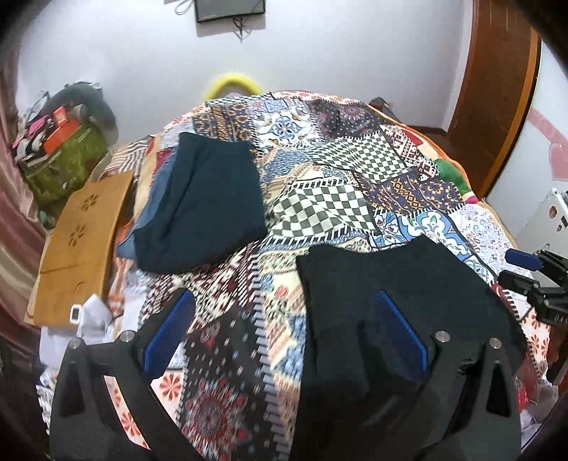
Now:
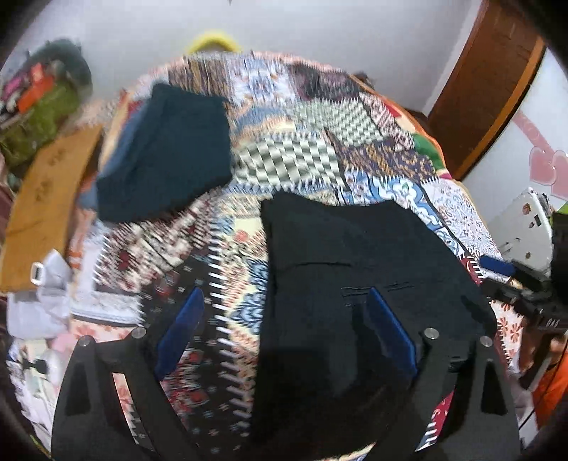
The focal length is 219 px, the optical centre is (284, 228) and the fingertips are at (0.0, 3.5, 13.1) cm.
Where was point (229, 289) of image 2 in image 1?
[272, 345]
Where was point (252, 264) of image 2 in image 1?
[293, 320]
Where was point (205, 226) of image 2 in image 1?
[247, 285]
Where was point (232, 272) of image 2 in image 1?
[274, 328]
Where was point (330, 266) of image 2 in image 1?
[365, 314]
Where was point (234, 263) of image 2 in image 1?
[275, 320]
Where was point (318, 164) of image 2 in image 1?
[348, 210]
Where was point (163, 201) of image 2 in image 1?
[202, 254]
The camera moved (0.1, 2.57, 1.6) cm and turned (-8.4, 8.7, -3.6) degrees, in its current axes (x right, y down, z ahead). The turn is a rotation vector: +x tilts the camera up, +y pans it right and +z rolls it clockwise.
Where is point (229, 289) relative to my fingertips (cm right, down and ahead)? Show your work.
Same point in image 1: (272, 345)
Lens distortion: too large to triangulate
Depth by eye ~ 17.5 cm
Right of the camera ~ -4.7 cm
Down from the camera ~ 5.2 cm
Offset = (right, down, depth) - fingertips = (-4.7, 5.2, 17.5) - (0.0, 3.5, 13.1) = (-4.7, 1.7, 4.4) cm
Would the fingertips close on that exact spot? no
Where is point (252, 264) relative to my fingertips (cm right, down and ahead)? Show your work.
Same point in image 1: (293, 320)
Lens distortion: too large to triangulate
Depth by eye ~ 19.4 cm
Right of the camera = (x - centre x) * depth / focal length = (252 - 284) * 19.4 / 219 = -2.8 cm
Down from the camera = (y - centre y) * depth / focal length = (264 - 228) * 19.4 / 219 = 3.2 cm
Offset = (right, down, depth) - fingertips = (-2.8, 3.2, 19.4) - (0.0, 3.5, 13.1) = (-2.8, -0.3, 6.3) cm
Would the fingertips close on that exact spot? no
